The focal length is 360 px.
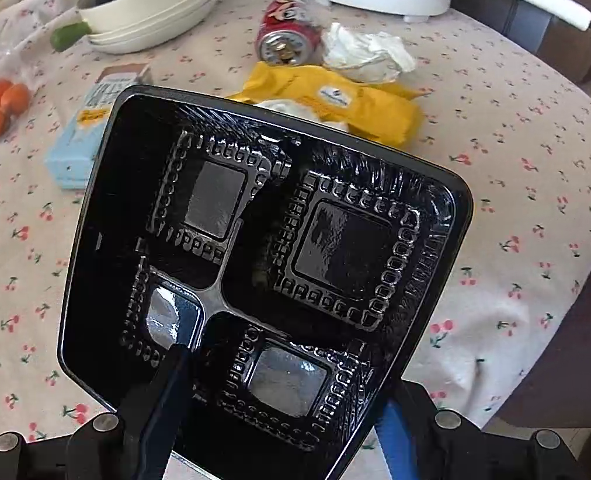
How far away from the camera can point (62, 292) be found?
19.4cm

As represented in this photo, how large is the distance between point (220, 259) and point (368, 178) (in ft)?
0.17

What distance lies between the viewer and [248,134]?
110 millimetres

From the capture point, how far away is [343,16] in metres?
0.37

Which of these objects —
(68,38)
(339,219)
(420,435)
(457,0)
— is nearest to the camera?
(420,435)

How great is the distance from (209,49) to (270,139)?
0.938ft

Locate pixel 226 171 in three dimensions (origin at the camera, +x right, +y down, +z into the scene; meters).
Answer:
(-0.023, -0.023, 0.116)

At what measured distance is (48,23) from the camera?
0.33 meters

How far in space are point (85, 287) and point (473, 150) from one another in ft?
0.87

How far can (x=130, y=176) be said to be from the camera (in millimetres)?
118

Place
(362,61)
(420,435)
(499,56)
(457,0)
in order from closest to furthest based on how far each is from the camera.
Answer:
(420,435), (362,61), (499,56), (457,0)

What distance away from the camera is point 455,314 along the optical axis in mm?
186

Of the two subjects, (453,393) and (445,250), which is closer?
(445,250)

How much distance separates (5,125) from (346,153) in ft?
1.26

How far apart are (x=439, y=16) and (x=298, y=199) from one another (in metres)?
0.46

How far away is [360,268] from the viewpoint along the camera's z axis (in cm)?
10.5

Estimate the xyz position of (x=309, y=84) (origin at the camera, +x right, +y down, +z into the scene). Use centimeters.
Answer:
(1.0, -10.6, 22.7)

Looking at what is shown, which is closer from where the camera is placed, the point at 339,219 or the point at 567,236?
the point at 339,219

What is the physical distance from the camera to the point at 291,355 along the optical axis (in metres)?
0.11

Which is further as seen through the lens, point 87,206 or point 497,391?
point 497,391

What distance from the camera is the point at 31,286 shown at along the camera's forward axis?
0.643 ft

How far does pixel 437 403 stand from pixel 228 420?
0.370 ft

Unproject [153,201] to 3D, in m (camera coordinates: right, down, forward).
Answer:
(-0.052, -0.014, 0.123)
